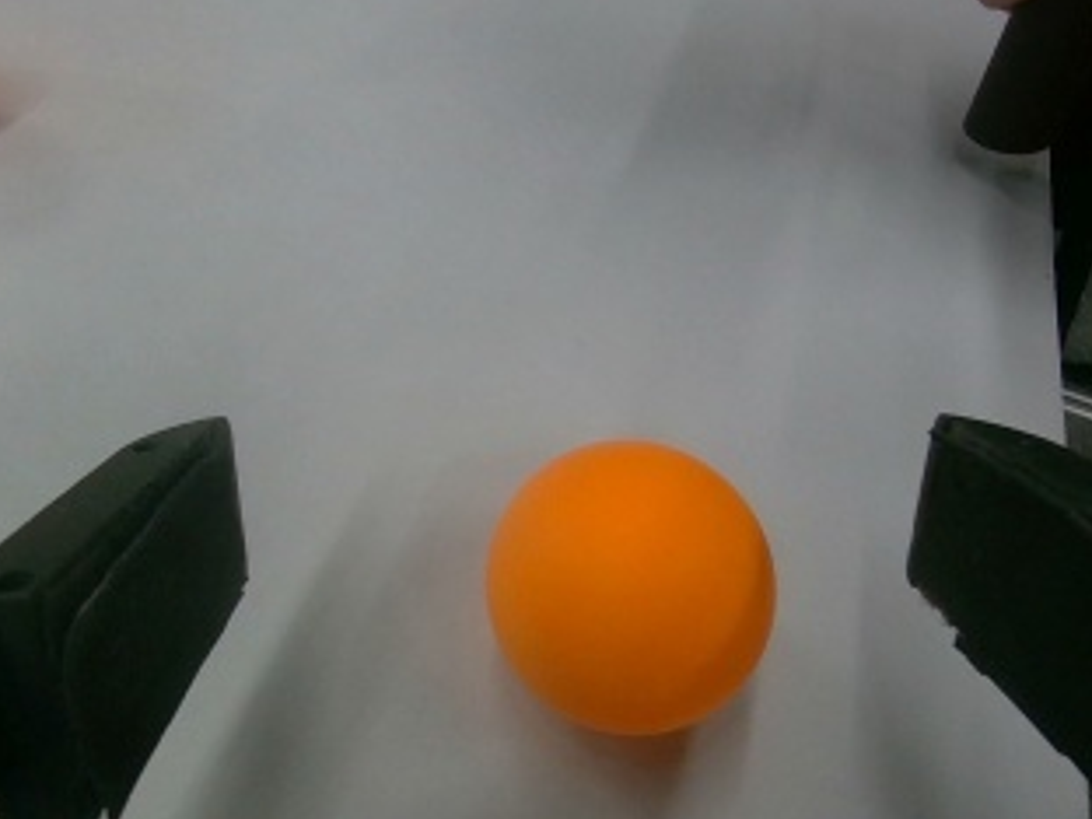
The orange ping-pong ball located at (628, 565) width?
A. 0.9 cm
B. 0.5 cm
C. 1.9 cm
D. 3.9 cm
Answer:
D
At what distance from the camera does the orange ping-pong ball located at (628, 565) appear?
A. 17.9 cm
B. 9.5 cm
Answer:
B
